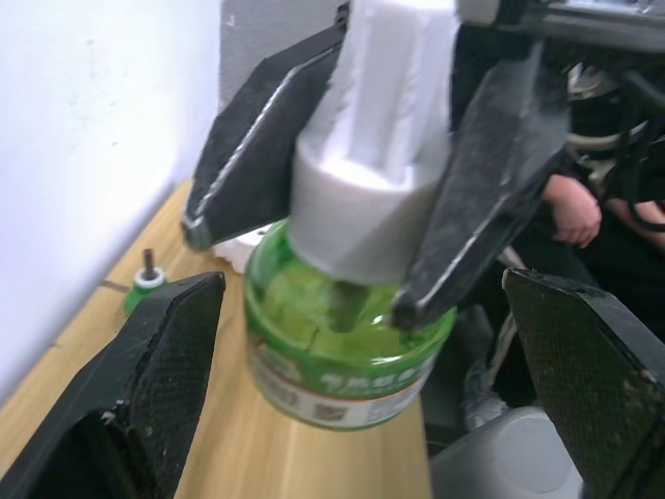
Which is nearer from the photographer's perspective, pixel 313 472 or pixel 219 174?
pixel 219 174

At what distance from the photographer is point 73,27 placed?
0.31 m

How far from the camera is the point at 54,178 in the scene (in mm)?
320

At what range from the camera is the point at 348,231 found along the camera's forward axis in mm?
73

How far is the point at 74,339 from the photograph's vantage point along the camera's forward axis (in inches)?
12.96

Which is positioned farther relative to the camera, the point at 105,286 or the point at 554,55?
the point at 105,286

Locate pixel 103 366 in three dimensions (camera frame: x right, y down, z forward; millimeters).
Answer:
(-35, 18, 63)

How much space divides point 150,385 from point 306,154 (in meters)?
0.05

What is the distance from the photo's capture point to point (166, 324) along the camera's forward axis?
0.230ft

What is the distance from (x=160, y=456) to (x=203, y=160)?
0.164ft

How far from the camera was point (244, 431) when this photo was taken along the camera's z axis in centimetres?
28.2

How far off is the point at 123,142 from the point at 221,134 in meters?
0.40

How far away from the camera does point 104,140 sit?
0.38 meters

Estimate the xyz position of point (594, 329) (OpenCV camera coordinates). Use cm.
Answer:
(4.6, 1.4, 7.1)

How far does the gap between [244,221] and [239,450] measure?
240 mm

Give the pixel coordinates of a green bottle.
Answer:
[137, 297]

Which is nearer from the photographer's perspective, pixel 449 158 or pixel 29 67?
pixel 449 158

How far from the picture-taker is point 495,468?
1.061 ft
